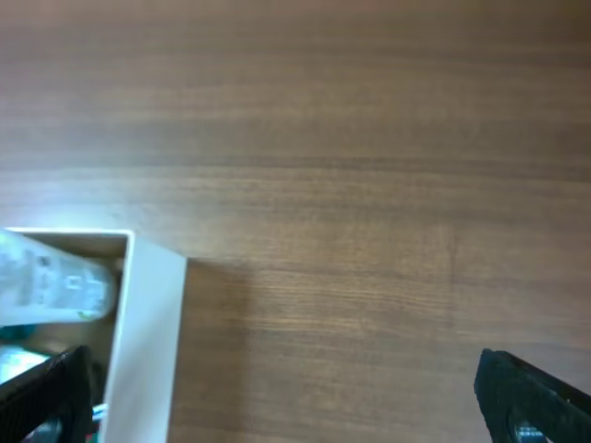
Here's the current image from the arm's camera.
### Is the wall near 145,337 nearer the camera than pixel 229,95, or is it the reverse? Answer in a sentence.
Of the wall near 145,337 and pixel 229,95, the one in front from the camera's view is the wall near 145,337.

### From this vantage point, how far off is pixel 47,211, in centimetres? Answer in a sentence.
The camera sees pixel 47,211 at a depth of 40.6 cm.

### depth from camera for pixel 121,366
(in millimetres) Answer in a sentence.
The range from the camera to pixel 121,366 is 257 mm.

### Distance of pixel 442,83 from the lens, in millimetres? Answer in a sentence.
The estimated depth of pixel 442,83 from the camera is 395 mm.

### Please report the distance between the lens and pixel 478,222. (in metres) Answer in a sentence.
The range from the camera to pixel 478,222 is 0.353 m.

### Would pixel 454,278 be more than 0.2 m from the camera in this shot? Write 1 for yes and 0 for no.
1

